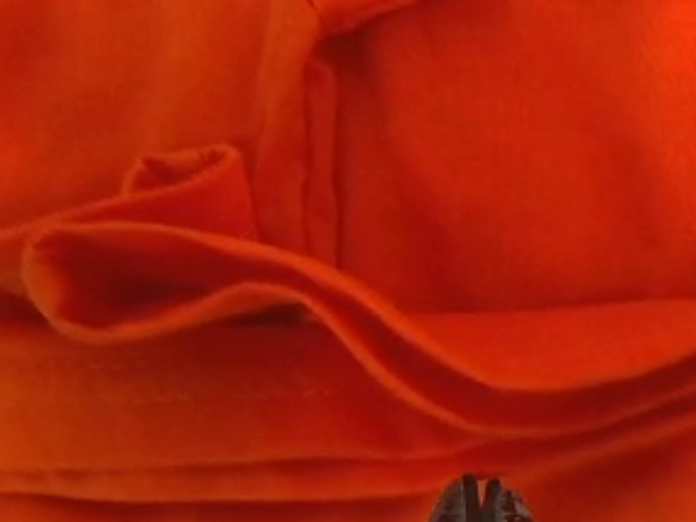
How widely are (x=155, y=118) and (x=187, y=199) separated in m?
0.031

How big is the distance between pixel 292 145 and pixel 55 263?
0.044 meters

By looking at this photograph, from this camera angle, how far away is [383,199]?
0.173 meters

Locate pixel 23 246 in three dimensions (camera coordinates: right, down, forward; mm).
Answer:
(-47, -2, 150)

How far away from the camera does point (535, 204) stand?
16.5 cm

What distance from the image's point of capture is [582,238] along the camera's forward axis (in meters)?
0.163

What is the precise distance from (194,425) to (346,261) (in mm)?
40

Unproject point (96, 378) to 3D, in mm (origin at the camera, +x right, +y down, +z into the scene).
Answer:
(-40, 19, 161)

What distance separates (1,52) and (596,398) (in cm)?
12.4

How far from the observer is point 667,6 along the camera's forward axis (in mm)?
156

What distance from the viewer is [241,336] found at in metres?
0.155

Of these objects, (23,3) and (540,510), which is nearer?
(540,510)

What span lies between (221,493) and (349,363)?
0.031 meters

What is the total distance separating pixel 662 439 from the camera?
150 mm

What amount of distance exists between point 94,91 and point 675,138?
10.2cm

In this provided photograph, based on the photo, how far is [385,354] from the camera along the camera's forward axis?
5.42 inches

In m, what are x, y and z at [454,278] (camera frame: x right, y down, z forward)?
(0.019, 0.003, 0.170)

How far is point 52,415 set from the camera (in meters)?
0.164

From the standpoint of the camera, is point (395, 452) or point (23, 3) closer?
point (395, 452)

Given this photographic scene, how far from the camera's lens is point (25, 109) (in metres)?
0.188
